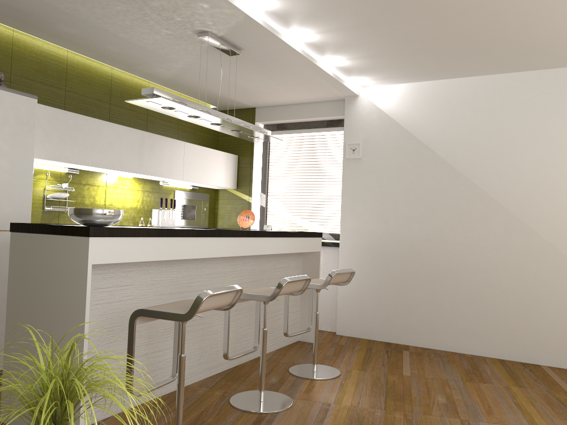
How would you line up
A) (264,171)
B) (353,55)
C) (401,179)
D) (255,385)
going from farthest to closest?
(264,171)
(401,179)
(353,55)
(255,385)

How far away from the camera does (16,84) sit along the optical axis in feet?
13.5

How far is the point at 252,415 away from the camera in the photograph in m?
3.10

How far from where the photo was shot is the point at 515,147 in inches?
189

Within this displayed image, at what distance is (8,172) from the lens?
3595mm

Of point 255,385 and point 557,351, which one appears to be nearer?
point 255,385

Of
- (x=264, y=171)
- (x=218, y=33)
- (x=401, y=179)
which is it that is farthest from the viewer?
(x=264, y=171)

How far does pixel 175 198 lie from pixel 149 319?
11.0 ft

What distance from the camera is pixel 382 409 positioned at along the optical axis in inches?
130

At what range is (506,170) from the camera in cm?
484

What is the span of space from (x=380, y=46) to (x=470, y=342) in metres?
2.94

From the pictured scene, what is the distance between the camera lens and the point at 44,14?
3693 mm

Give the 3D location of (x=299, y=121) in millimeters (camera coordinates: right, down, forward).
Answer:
(195, -1122, 6181)

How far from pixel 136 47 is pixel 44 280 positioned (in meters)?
2.39

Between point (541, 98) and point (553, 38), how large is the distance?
0.86m

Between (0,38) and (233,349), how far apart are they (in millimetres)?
3121

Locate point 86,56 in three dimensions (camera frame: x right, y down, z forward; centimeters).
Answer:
(-181, -144, 463)

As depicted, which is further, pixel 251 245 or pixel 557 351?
pixel 557 351

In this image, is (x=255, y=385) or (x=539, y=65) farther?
(x=539, y=65)

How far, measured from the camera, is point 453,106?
5101mm

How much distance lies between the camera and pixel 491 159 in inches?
193

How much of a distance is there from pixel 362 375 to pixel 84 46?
365 centimetres

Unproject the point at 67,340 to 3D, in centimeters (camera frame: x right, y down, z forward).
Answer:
(-113, 67, 262)
